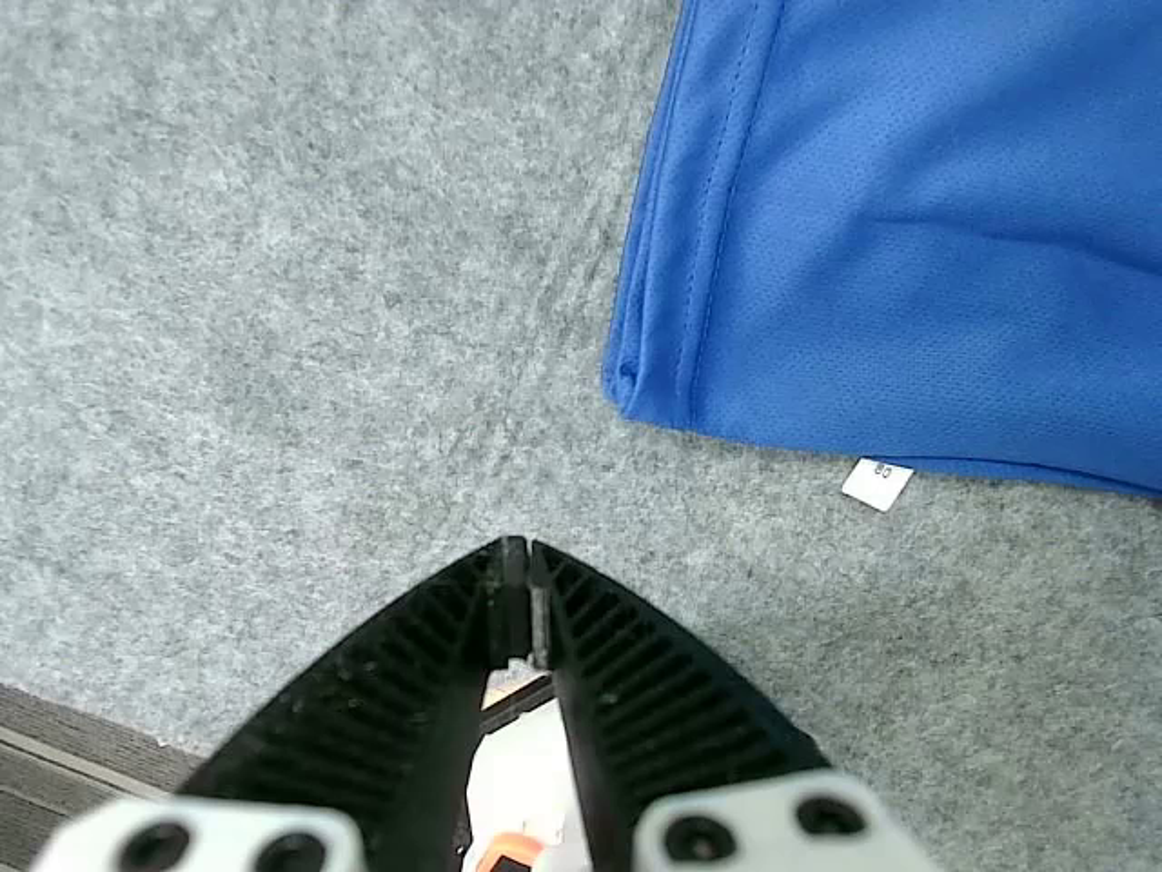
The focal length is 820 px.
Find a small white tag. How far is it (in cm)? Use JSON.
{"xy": [877, 484], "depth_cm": 21.6}
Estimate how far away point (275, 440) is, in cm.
22.3
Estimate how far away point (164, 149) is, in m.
0.200
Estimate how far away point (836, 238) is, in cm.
19.2
